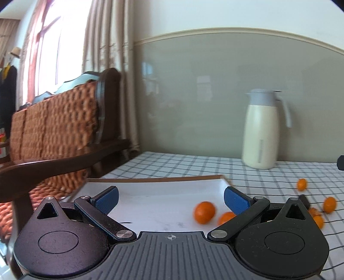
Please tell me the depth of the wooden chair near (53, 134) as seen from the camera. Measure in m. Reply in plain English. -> Approximately 0.706 m.
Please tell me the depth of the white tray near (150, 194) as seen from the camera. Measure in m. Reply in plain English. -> Approximately 0.365 m.
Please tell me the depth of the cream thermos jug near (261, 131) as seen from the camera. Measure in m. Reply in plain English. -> Approximately 0.469 m.
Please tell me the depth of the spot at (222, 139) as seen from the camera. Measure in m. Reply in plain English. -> Approximately 0.656 m.
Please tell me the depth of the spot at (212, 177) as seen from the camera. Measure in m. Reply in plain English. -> Approximately 0.366 m.
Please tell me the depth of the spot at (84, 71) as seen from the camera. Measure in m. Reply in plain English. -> Approximately 0.725 m.
